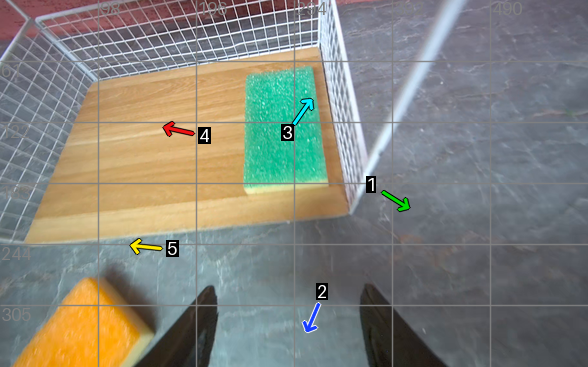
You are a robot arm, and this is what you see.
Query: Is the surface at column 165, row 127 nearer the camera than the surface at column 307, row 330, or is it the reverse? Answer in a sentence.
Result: The surface at column 307, row 330 is in front.
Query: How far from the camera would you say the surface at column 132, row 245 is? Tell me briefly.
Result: 197mm or so.
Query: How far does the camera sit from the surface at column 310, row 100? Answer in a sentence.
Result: That's 196mm.
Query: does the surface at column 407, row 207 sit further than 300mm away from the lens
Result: no
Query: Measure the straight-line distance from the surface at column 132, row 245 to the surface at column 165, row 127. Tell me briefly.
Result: Somewhere around 114mm.
